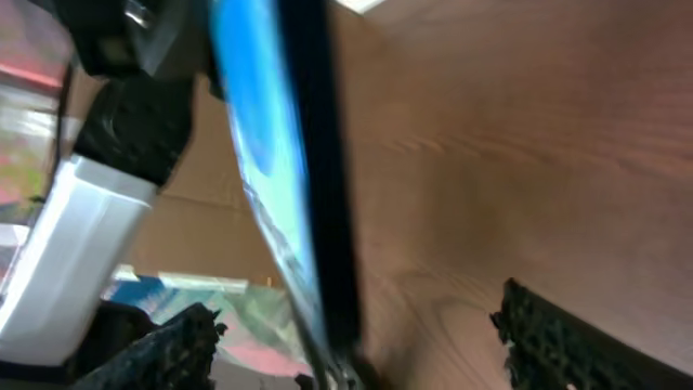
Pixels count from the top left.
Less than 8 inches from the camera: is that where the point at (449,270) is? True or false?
False

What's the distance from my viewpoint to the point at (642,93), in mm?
About 316 millimeters.

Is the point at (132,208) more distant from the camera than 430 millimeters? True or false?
False

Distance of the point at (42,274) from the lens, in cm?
The point at (42,274) sits about 22.3 centimeters away.

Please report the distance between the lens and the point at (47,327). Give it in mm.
That's 244 millimeters.

